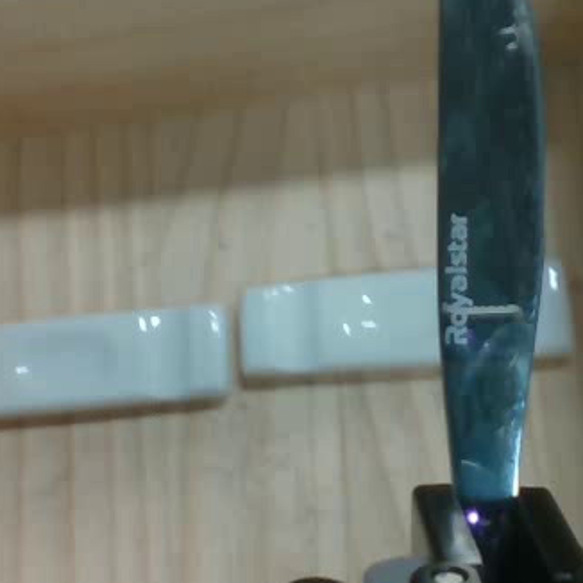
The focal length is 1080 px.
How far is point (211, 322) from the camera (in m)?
0.38
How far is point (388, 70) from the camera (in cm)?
39.5
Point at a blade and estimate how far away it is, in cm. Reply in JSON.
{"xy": [489, 49], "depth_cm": 17.6}
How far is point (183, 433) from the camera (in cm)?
38.2
